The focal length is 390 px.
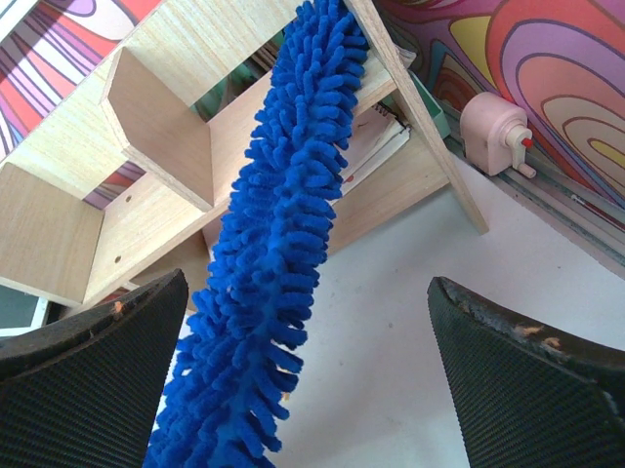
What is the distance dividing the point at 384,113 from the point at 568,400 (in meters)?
0.39

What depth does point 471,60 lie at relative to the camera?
0.46 m

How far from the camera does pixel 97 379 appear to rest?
3.46 inches

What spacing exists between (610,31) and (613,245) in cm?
22.0

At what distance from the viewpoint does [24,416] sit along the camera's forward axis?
0.07m

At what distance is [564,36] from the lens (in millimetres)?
312

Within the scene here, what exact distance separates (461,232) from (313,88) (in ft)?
0.93

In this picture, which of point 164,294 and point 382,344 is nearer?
point 164,294

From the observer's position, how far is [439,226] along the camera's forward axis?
1.612ft

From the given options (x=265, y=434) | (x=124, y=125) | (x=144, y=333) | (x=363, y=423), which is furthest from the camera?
(x=363, y=423)

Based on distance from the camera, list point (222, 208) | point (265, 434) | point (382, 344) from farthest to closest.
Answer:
point (382, 344) > point (222, 208) > point (265, 434)

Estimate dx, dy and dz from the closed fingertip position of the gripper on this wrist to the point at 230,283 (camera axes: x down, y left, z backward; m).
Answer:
(0.010, 0.047, -0.082)

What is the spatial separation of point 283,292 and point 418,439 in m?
0.27

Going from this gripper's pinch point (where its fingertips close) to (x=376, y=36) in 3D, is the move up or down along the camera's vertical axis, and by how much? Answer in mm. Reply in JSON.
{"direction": "up", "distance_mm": 154}

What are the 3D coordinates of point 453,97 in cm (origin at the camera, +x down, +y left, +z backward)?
(-21.7, -21.8, -59.1)

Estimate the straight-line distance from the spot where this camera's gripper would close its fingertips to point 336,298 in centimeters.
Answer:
38.6

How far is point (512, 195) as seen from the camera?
0.46 meters

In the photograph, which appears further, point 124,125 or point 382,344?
point 382,344

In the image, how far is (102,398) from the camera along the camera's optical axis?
9.0cm

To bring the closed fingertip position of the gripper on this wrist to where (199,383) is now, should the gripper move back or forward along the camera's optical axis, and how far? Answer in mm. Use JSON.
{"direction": "forward", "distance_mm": 56}

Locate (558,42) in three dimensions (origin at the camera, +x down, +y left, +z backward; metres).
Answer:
(-0.165, -0.207, -0.322)

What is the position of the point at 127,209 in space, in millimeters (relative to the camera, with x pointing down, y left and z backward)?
(-34, 214, -448)

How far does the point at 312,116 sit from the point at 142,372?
0.690 ft

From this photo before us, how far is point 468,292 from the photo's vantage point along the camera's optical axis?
0.396ft

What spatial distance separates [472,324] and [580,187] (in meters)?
0.46

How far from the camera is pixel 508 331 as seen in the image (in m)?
0.09

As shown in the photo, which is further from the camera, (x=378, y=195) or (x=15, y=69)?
(x=15, y=69)
